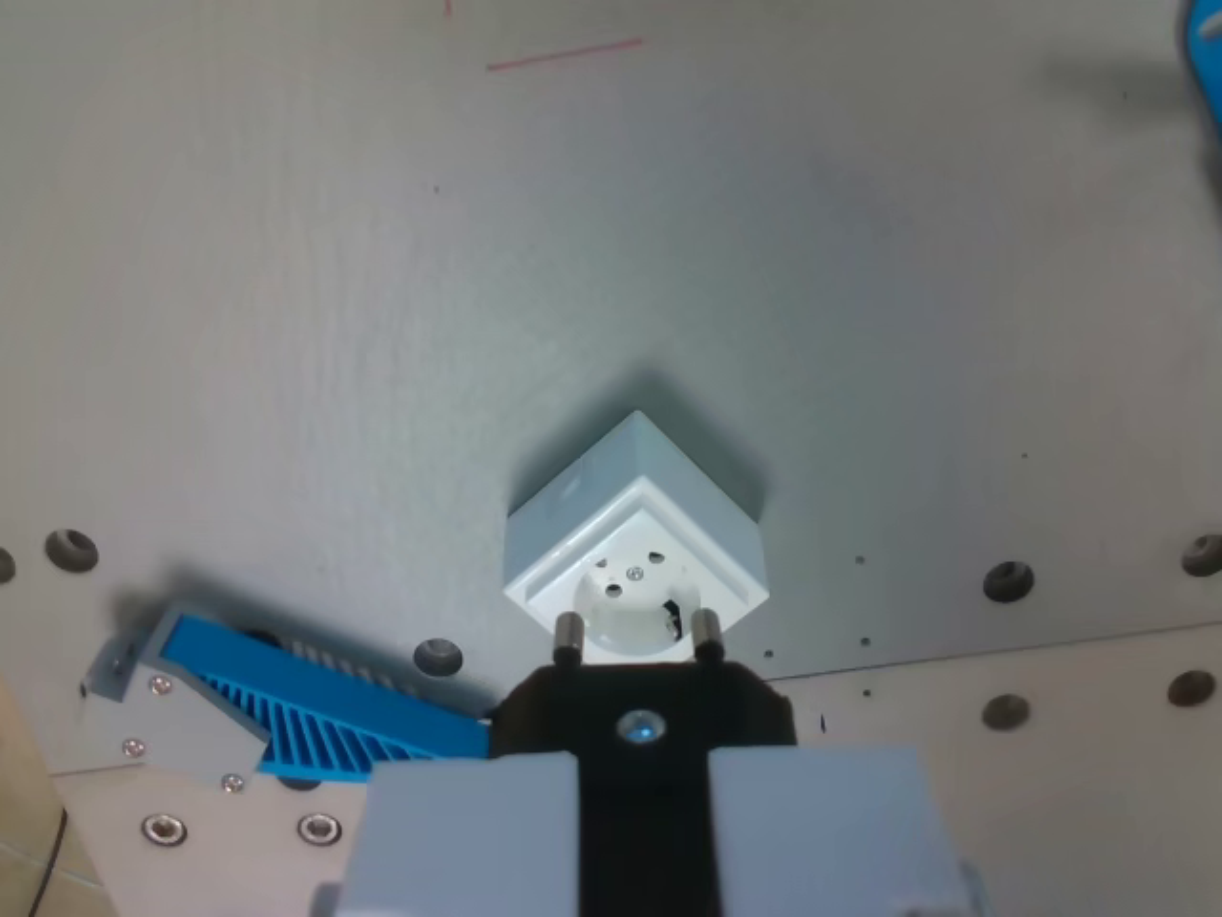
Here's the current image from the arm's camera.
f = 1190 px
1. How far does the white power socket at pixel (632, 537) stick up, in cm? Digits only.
5.0
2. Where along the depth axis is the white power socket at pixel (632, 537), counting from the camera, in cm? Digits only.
35.1
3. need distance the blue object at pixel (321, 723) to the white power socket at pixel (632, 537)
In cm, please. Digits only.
13.4
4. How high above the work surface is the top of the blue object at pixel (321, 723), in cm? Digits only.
3.5
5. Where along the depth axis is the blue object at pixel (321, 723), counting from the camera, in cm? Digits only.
40.4
